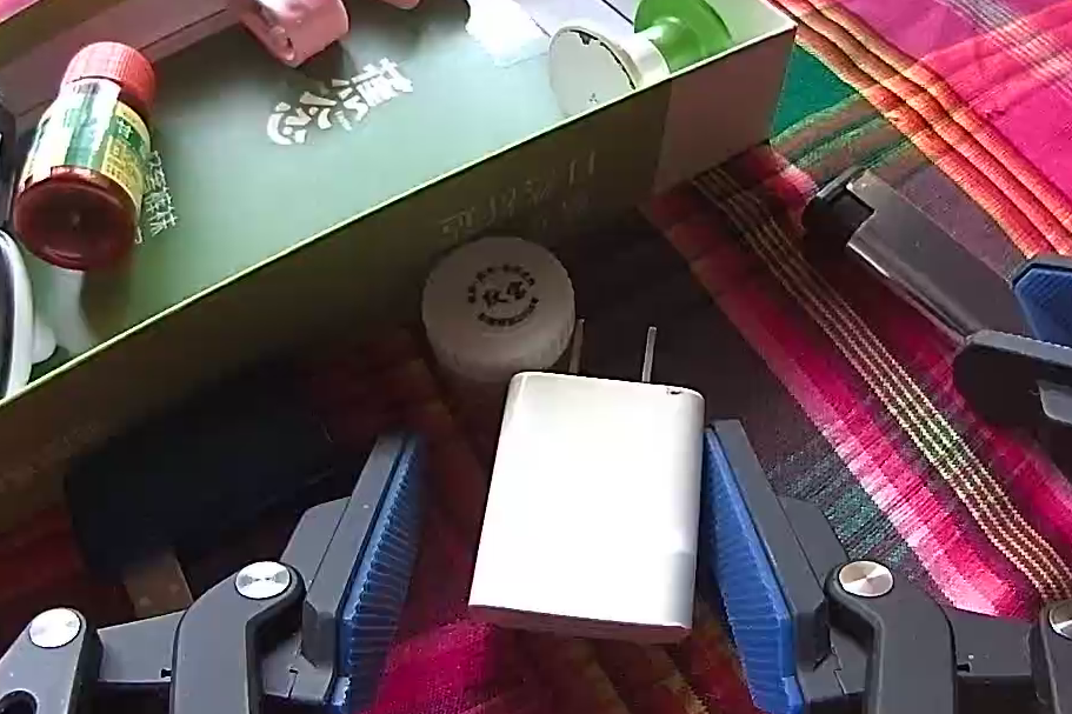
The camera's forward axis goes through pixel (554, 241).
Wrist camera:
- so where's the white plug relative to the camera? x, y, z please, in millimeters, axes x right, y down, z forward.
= (5, 41, 100)
